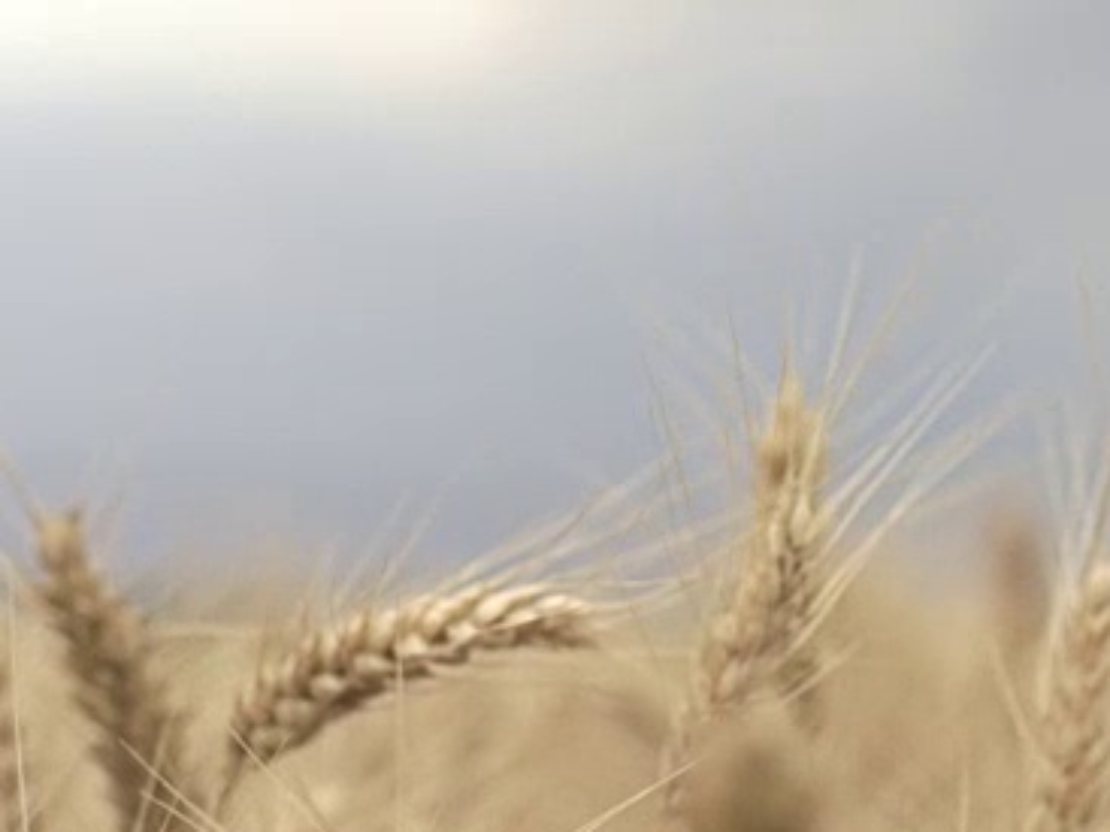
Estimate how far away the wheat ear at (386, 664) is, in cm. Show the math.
Endpoints: (228, 743), (598, 604)
Actual size ≈ 8.8 cm
Size in the image = √((598 - 228)² + (743 - 604)²) = 395 px
Focal length ≈ 5660 px
Distance from the camera = focal length · actual size / size in the image = 5660 · 8.8 / 395 = 126.1 cm
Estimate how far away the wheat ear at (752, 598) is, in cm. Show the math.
Endpoints: (795, 374), (673, 808)
Actual size ≈ 9.9 cm
Size in the image = √((795 - 673)² + (808 - 374)²) = 451 px
Distance from the camera = focal length · actual size / size in the image = 5660 · 9.9 / 451 = 124.2 cm
